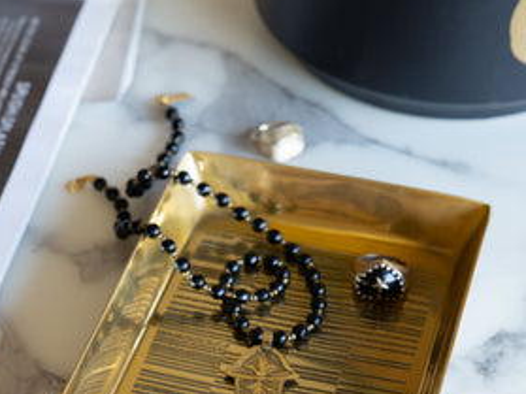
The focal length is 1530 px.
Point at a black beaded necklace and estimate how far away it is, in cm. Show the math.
Pixel: (223, 291)
Edges: (147, 166), (295, 377)
Size in pixels = sqrt((295 - 147)^2 + (377 - 166)^2) = 258 px
Real size: about 10.5 cm
Distance = focal length * real size / size in pixels = 1530 * 10.5 / 258 = 62.3 cm
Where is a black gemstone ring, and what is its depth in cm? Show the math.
Pixel: (379, 279)
Edges: (355, 272), (408, 285)
Size in pixels = sqrt((408 - 355)^2 + (285 - 272)^2) = 55 px
Real size: about 2.2 cm
Distance = focal length * real size / size in pixels = 1530 * 2.2 / 55 = 61.2 cm
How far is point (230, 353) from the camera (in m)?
0.619
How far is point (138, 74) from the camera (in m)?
0.752
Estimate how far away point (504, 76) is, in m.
0.667
